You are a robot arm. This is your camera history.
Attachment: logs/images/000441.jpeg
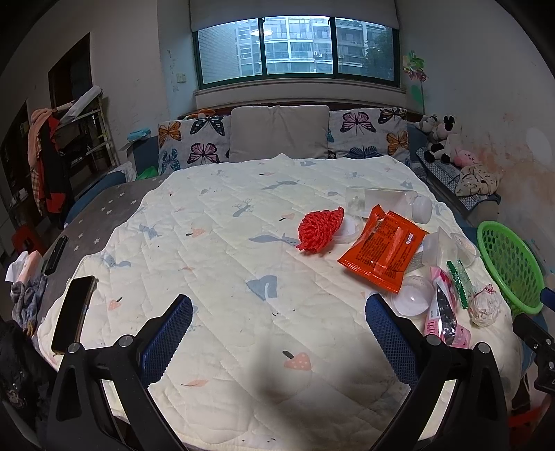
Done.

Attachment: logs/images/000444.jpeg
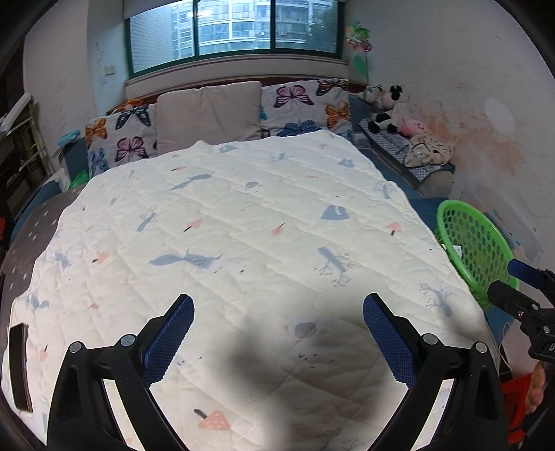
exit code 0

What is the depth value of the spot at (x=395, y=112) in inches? About 38.5 in.
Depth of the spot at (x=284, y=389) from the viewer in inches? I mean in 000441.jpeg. About 6.7 in.
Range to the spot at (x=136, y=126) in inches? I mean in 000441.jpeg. About 50.8 in.
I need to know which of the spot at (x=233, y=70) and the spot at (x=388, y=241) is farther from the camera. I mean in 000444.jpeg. The spot at (x=233, y=70).
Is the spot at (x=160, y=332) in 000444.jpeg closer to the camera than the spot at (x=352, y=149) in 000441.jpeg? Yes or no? Yes.
